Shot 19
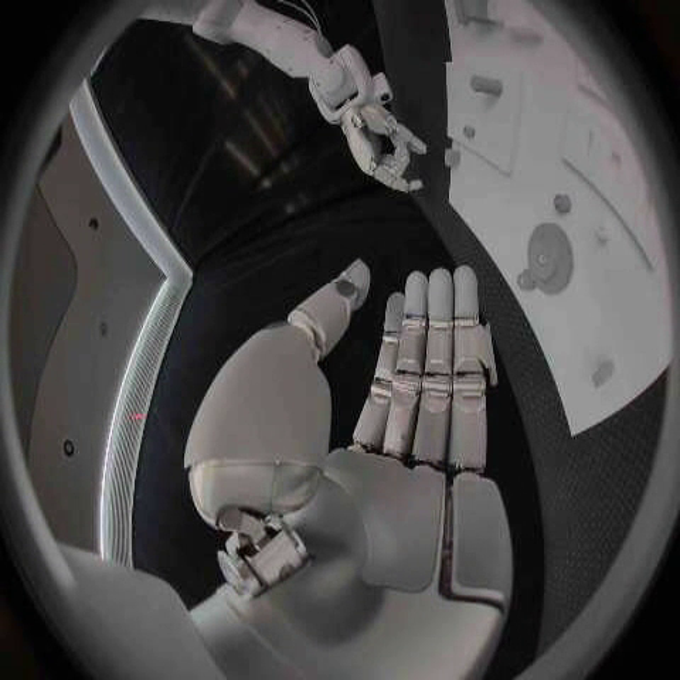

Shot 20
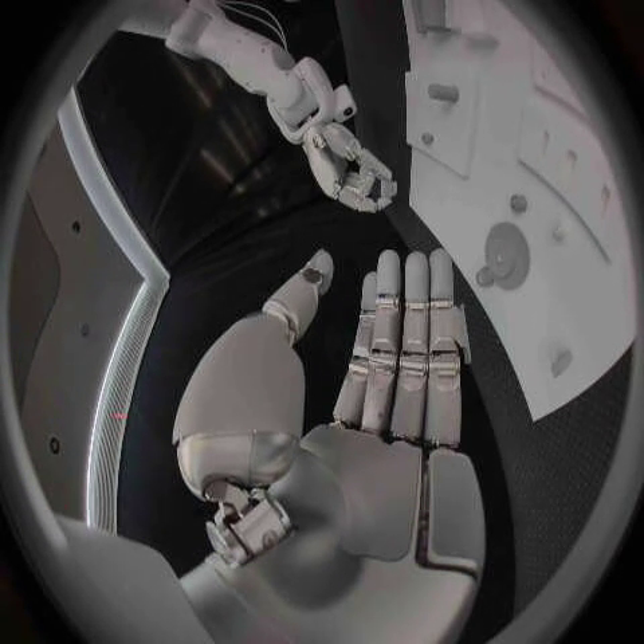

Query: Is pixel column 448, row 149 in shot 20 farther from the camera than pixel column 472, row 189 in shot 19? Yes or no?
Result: no
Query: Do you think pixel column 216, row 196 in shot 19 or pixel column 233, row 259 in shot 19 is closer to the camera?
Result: pixel column 216, row 196 in shot 19
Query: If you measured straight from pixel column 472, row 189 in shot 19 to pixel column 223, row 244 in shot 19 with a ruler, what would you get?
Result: 172.7 centimetres
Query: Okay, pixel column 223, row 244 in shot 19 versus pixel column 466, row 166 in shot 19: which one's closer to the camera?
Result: pixel column 466, row 166 in shot 19
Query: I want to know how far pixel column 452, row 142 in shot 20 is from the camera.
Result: 16.4 centimetres
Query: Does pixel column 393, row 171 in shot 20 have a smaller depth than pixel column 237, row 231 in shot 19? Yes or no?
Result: yes
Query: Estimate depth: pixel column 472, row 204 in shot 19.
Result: 27.4 centimetres
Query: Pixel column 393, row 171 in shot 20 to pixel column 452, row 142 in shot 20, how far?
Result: 26.4 centimetres
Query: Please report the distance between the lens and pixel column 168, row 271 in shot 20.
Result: 140.6 centimetres
